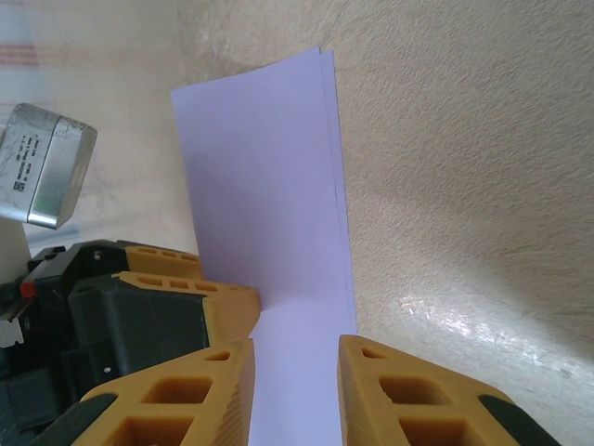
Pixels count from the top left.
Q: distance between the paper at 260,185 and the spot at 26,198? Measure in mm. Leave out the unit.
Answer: 90
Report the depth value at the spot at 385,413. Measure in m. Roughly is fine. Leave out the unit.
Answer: 0.06
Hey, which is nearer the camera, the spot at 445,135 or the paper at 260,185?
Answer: spot at 445,135
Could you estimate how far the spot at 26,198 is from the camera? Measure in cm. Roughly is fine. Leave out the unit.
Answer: 13
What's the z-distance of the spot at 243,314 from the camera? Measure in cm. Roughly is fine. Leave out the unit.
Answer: 16
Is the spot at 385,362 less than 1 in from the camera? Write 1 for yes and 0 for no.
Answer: 0
